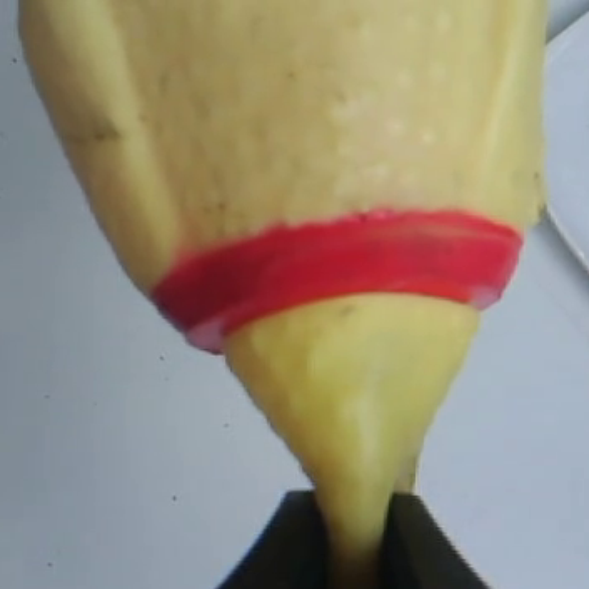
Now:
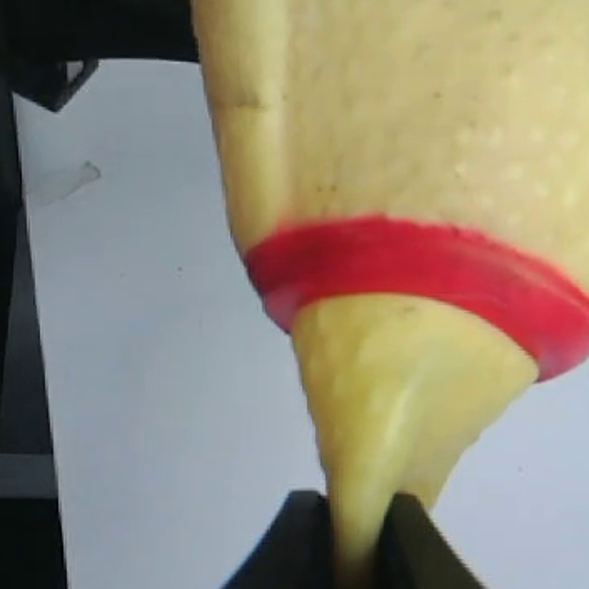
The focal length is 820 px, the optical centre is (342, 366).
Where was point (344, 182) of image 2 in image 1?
moved
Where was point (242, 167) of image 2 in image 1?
moved
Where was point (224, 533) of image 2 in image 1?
out of view
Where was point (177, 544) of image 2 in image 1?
out of view
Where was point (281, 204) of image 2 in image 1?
moved
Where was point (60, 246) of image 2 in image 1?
out of view
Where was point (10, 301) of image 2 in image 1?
out of view
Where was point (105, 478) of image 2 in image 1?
out of view
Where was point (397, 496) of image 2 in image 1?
on the gripper
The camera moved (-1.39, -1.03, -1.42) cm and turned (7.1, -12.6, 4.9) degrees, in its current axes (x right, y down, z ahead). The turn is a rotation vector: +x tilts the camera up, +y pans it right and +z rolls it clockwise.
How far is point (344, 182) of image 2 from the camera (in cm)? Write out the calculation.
Match in image 1: it moved, so can't triangulate
Estimated depth ≈ 10.7 cm
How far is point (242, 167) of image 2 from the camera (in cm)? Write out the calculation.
Match in image 1: it moved, so can't triangulate
Estimated depth ≈ 11.2 cm
